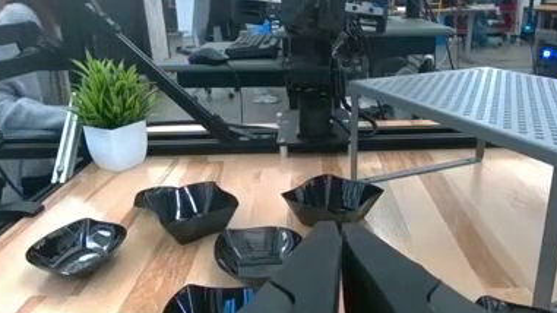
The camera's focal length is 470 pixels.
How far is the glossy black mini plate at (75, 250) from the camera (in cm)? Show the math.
Physical size ~ 8.4 cm
Edge pixels: (39, 268), (121, 227)
Size in pixels = sqrt((121 - 39)**2 + (268 - 227)**2) = 92 px
Distance = focal length * physical size / size in pixels = 470 * 8.4 / 92 = 42.9 cm
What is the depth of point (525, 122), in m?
0.40
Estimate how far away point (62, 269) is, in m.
0.42
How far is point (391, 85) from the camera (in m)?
0.57
